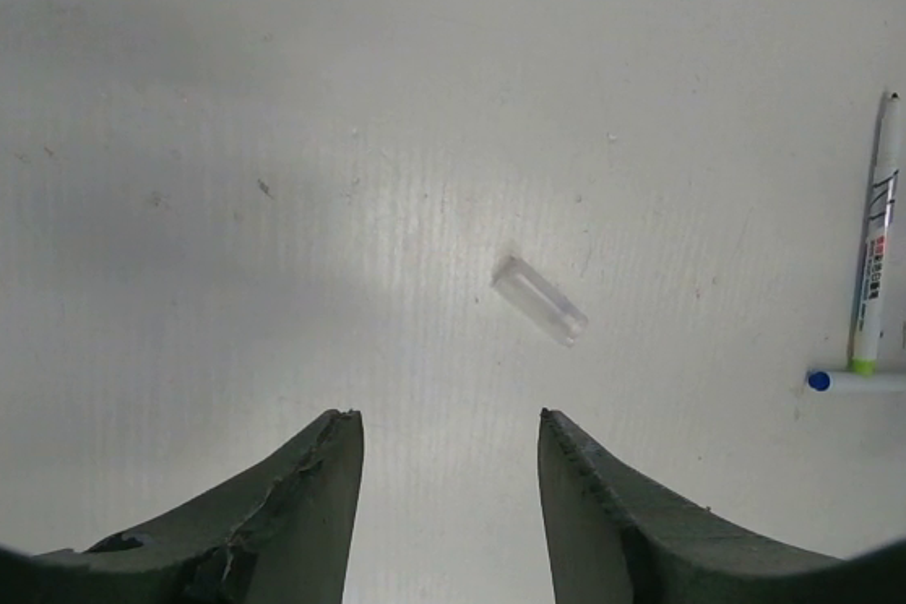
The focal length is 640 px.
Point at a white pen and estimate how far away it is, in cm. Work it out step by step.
Pixel: (885, 172)
Opposite edges: (862, 373), (892, 94)
Apparent span = √((892 − 862)² + (373 − 94)²) = 281 px
True span ≈ 13.1 cm
Depth = focal length × true span / apparent span = 640 × 13.1 / 281 = 29.8 cm
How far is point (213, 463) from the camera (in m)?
0.24
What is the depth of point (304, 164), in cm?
22.1
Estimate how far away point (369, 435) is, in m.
0.25
